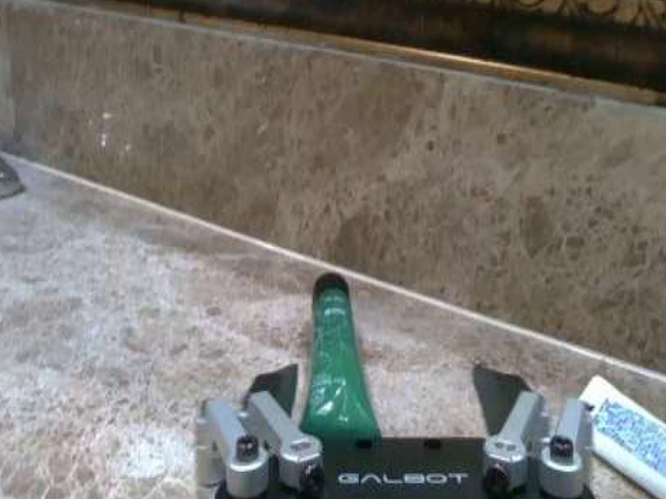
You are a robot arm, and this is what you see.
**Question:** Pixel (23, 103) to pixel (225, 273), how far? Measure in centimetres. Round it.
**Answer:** 29 centimetres

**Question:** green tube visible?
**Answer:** Yep

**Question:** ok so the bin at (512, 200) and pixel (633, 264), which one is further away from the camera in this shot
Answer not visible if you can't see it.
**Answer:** not visible

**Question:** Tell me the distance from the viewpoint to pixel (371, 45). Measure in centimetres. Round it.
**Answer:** 32 centimetres

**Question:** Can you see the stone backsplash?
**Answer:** Yep

